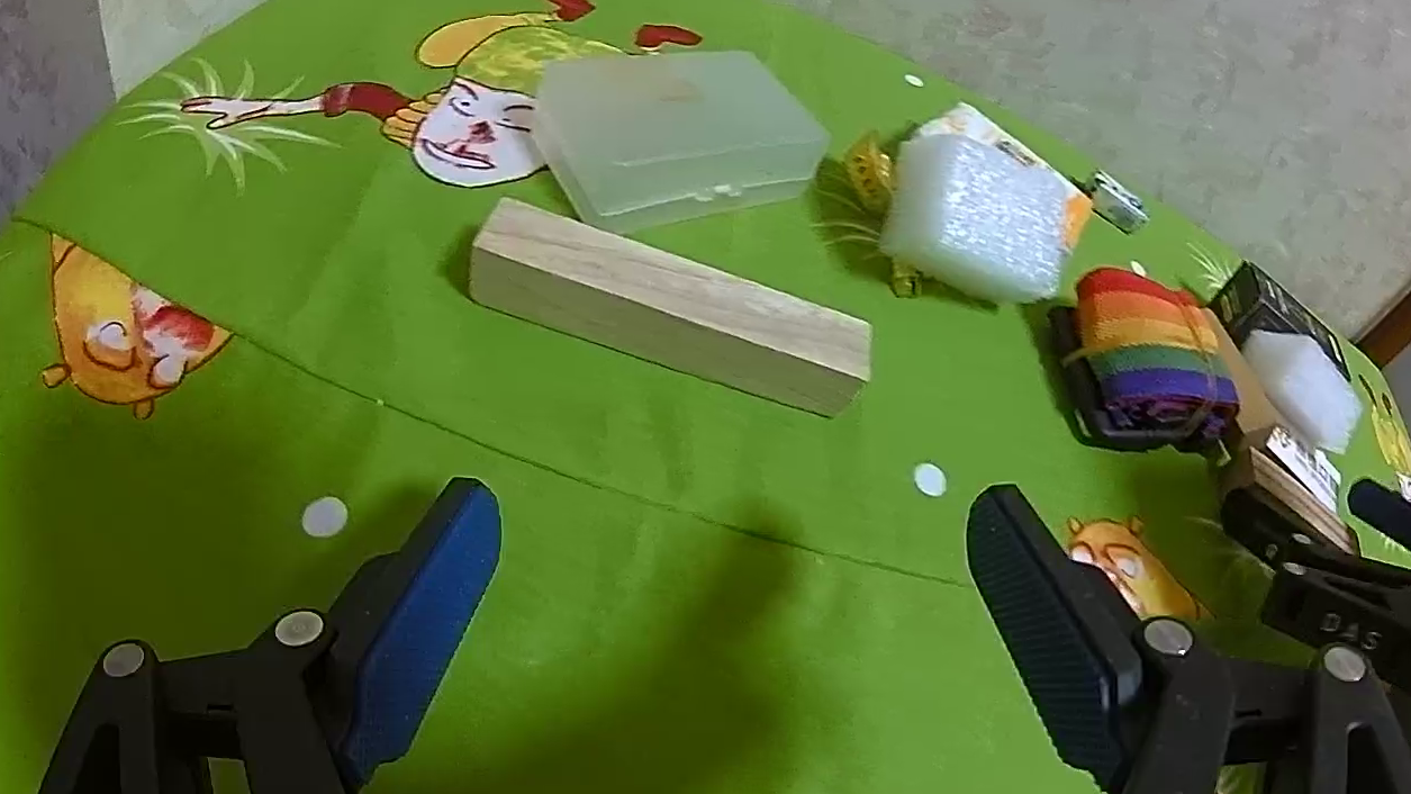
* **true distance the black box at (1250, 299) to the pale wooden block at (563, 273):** 31 cm
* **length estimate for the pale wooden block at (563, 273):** 10 cm
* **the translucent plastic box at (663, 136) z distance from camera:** 19 cm
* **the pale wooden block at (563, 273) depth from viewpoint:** 15 cm
